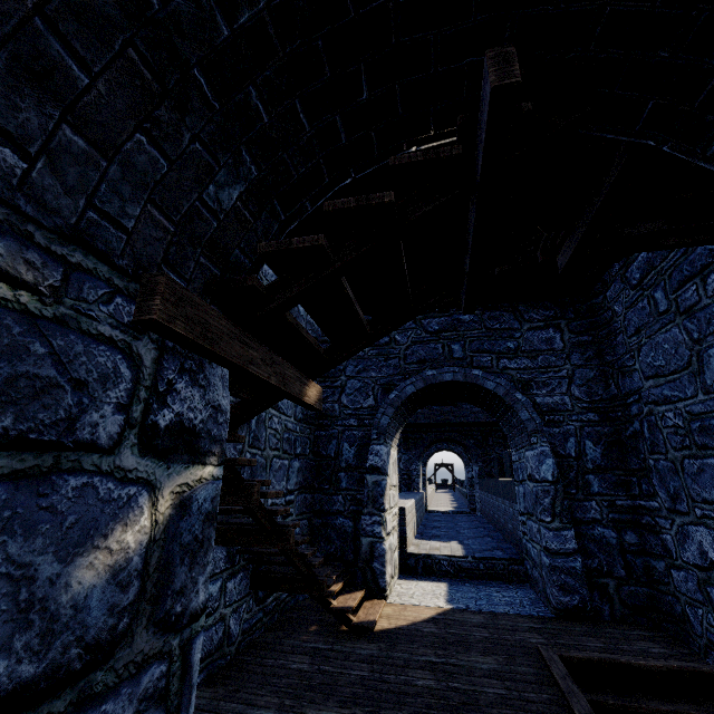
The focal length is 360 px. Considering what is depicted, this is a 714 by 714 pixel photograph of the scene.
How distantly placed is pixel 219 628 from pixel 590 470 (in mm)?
6447

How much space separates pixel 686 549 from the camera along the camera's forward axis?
5.02 m

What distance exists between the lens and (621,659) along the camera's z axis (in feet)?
14.6

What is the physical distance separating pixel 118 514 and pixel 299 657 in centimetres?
463

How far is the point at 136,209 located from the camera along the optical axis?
1.35 m

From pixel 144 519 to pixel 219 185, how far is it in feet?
4.73

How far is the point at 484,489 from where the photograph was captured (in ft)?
49.2

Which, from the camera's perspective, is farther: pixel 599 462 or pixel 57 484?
pixel 599 462

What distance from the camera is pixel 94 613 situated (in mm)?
1141

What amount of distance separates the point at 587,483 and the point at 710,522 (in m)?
1.96

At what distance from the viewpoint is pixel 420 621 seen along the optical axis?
18.6ft

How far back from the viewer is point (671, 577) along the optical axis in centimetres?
541

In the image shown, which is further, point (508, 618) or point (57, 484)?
point (508, 618)

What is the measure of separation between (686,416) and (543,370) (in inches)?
100

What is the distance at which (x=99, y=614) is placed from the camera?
1158 millimetres

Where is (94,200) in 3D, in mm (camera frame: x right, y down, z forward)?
(-883, -527, 1200)

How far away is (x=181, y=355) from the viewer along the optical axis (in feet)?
5.26

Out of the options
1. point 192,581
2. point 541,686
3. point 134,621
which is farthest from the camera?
point 541,686

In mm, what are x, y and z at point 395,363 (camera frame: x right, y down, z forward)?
(861, 137, 7988)

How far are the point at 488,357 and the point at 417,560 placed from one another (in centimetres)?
507

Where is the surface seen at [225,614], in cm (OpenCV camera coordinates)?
(-163, 319, 443)

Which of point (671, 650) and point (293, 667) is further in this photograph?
point (671, 650)

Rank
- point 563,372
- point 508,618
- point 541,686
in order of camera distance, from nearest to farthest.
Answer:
point 541,686 < point 508,618 < point 563,372
